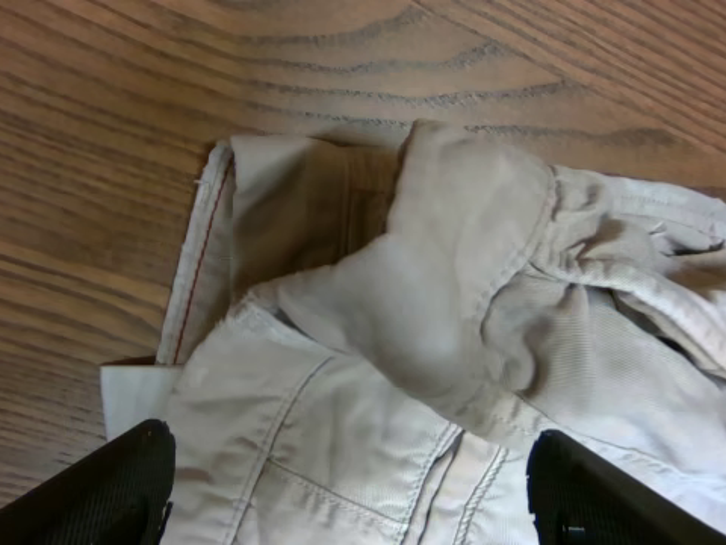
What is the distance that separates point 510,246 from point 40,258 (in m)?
0.156

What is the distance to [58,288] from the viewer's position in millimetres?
163

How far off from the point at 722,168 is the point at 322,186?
6.73 inches

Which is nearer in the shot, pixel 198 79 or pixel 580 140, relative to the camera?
pixel 198 79

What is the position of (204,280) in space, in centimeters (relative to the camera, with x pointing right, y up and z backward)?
(-5.6, -0.3, -17.3)

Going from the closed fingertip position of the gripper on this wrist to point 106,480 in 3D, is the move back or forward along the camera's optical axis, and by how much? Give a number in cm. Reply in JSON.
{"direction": "back", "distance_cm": 2.5}

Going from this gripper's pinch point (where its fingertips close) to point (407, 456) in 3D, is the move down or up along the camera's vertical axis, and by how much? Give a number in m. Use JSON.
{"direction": "down", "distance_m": 0.028}

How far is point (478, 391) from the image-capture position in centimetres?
15.5

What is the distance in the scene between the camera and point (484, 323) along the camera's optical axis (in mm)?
167

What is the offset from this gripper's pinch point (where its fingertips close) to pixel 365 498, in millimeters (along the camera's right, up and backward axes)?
(3, -43, -71)

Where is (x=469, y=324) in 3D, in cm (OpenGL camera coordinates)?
(3.4, -1.7, -15.8)

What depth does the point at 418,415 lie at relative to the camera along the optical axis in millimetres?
168

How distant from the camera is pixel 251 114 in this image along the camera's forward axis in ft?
0.546

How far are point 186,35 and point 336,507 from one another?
0.164 meters

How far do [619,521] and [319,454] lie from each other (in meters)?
0.114

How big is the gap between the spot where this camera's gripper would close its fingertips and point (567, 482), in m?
0.039

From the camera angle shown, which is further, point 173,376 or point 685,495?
point 685,495

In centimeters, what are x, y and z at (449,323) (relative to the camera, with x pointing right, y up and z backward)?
(2.5, -1.5, -14.4)

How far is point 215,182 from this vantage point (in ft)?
0.550

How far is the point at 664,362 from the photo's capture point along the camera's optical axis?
177 mm

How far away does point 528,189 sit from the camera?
0.160 meters

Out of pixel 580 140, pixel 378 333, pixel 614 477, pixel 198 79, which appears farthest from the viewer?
pixel 580 140

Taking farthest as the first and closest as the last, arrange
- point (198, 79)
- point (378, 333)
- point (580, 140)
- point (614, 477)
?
point (580, 140), point (198, 79), point (378, 333), point (614, 477)

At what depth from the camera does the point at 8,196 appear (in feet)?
0.511

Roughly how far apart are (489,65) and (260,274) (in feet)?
0.370

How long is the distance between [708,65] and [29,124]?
25.2cm
